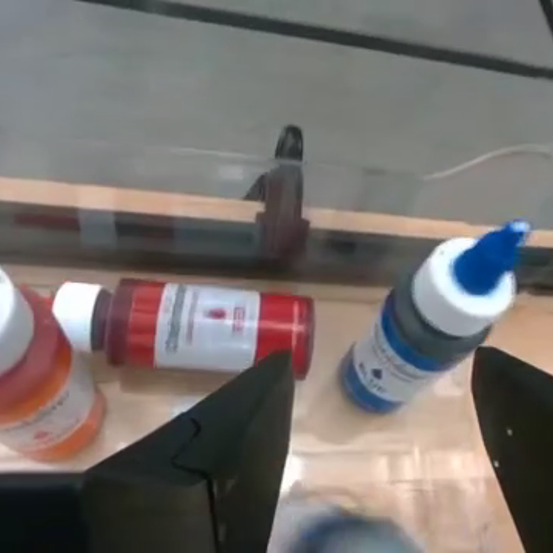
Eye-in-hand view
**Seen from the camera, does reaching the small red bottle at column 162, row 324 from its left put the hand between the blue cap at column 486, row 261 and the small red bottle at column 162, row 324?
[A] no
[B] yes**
[A]

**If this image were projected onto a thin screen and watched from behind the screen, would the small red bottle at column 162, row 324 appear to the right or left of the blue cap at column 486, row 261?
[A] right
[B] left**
[A]

